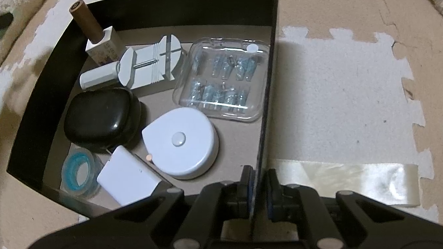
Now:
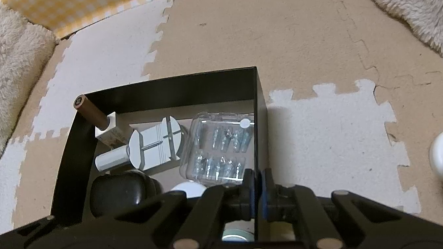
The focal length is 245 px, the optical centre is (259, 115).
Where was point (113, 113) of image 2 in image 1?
[110, 27]
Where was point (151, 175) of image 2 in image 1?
[139, 97]
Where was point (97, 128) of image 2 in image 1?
[89, 41]
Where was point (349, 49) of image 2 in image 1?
[370, 4]
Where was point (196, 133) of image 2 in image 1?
[195, 57]
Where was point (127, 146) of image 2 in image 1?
[117, 63]
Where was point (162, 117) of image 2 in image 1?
[162, 35]
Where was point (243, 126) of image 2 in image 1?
[250, 51]
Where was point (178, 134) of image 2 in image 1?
[177, 52]
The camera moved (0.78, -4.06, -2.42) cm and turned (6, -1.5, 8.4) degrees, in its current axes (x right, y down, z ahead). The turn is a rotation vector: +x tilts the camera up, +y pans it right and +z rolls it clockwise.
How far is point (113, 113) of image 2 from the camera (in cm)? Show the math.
In image 1: (110, 27)
Lens distortion: too large to triangulate
Estimated depth: about 23.0 cm
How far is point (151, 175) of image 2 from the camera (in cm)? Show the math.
In image 1: (139, 97)
Lens distortion: too large to triangulate
Estimated depth: about 22.9 cm
